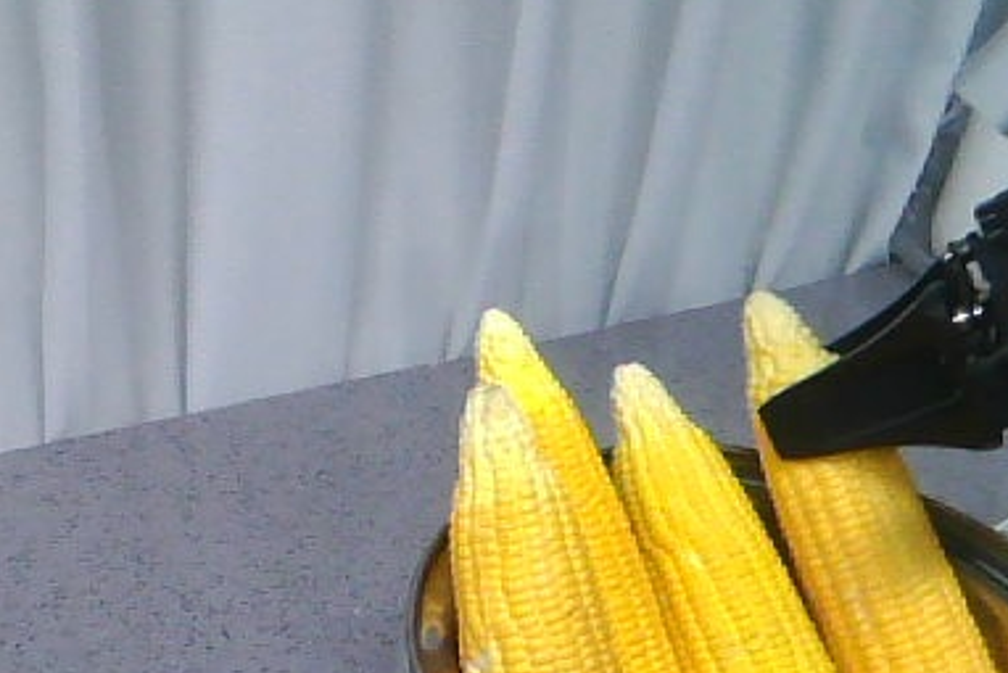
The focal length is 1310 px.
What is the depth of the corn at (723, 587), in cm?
46.4
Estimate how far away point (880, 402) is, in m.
0.427
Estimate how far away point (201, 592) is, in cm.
64.1
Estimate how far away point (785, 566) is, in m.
0.480
